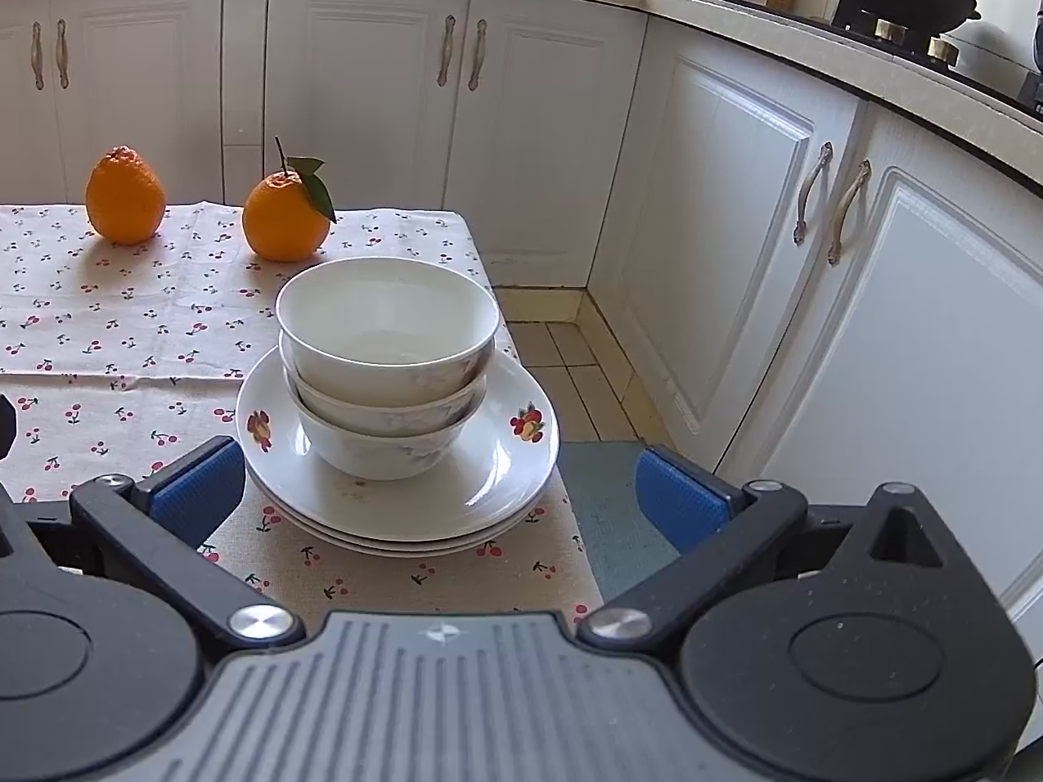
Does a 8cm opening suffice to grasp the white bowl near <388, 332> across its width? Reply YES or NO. NO
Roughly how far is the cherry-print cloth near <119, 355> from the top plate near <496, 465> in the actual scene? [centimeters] 28.7cm
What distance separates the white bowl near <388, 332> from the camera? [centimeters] 33.8cm
